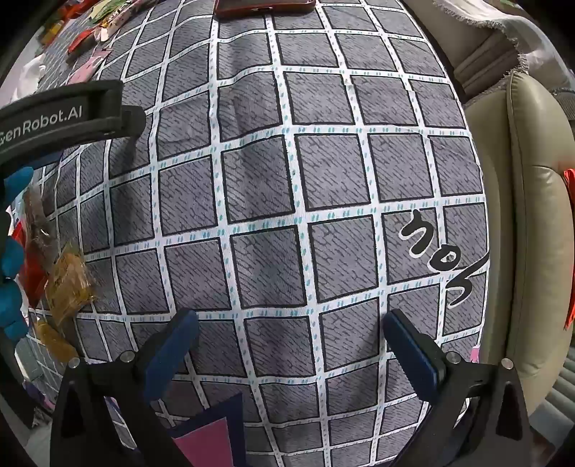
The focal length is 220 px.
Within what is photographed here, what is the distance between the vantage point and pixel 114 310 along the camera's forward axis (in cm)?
11.7

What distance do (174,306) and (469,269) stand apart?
0.194m

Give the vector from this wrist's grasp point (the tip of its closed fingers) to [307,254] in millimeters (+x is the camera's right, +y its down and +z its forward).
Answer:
(8, -32, -15)

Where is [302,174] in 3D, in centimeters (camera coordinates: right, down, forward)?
(0.7, -3.6, 11.0)

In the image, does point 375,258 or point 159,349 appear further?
point 375,258

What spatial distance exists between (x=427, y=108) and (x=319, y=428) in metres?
0.239

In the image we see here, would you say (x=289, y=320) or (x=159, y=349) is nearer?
(x=159, y=349)

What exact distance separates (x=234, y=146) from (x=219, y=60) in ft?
0.225

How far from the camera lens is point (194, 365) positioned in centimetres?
12.0

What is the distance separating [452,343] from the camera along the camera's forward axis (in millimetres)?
121

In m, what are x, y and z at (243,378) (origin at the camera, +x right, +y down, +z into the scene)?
(-0.029, 0.084, 0.121)

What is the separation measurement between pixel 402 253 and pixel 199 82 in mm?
162

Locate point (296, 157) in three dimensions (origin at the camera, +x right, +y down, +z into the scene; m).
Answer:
(0.003, -0.046, 0.109)

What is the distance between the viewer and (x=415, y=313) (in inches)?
4.65

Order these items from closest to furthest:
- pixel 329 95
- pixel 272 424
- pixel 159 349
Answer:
1. pixel 159 349
2. pixel 329 95
3. pixel 272 424

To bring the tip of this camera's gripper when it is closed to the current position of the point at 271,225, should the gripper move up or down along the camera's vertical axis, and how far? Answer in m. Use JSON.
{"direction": "up", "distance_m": 0.047}

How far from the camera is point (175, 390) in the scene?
0.122 meters

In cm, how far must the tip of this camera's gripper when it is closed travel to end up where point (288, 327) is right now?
1.5

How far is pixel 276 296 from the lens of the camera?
11.6 centimetres

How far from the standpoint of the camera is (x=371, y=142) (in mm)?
108

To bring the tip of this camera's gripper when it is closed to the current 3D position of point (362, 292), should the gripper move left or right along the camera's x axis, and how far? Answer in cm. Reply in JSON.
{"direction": "right", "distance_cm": 3.9}

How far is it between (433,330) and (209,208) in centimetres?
16.1

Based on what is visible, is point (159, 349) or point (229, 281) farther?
point (229, 281)

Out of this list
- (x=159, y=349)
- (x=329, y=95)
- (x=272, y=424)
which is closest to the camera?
(x=159, y=349)

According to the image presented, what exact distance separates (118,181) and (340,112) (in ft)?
0.475

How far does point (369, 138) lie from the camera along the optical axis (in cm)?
10.7

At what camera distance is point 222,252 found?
11.4cm
